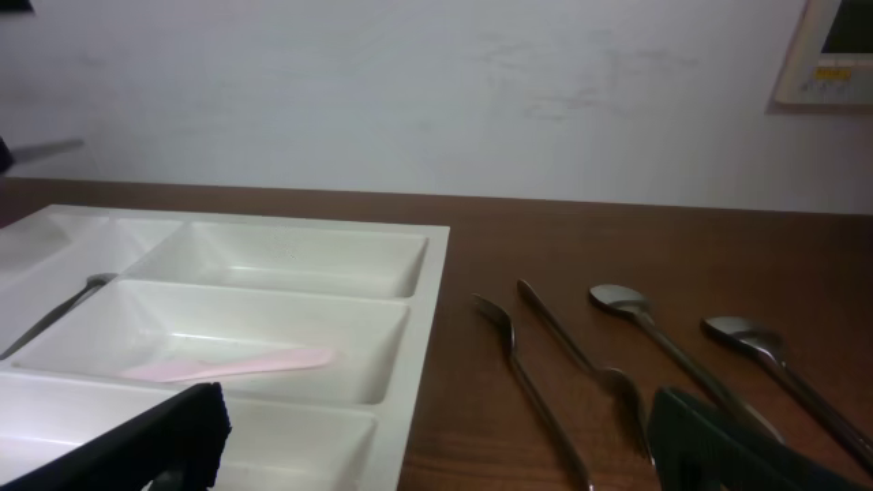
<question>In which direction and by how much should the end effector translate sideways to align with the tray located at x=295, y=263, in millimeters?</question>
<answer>140 millimeters left.</answer>
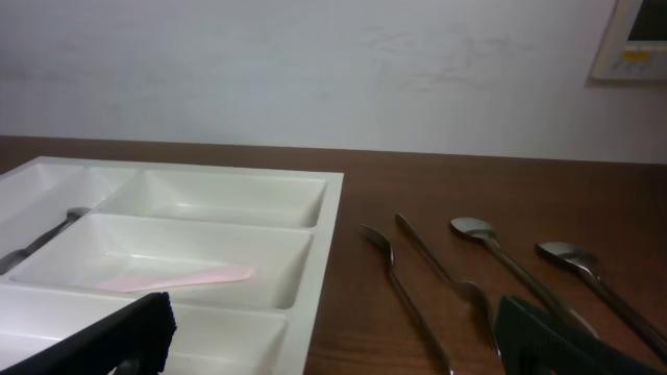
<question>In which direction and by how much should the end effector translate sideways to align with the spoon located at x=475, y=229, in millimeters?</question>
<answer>171 millimeters right.</answer>
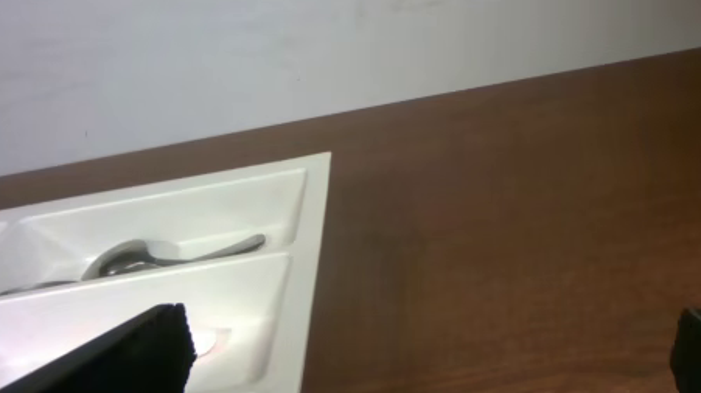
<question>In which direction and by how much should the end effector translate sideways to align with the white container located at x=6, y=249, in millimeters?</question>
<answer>331 millimeters left.</answer>
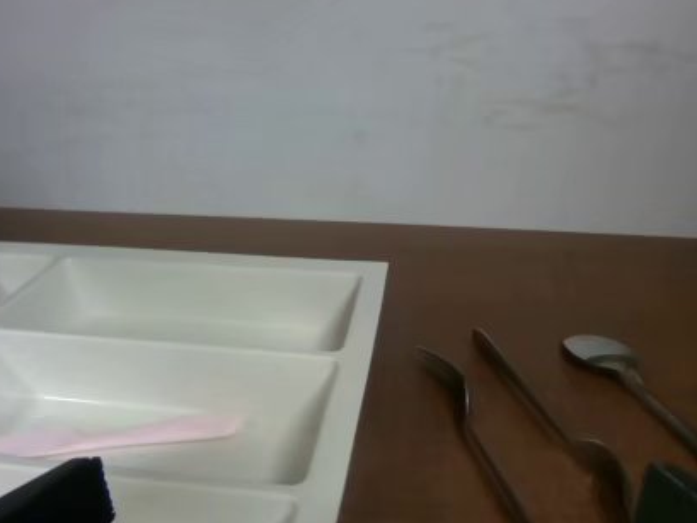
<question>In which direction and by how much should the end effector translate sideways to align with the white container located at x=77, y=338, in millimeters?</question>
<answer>184 millimeters left.</answer>
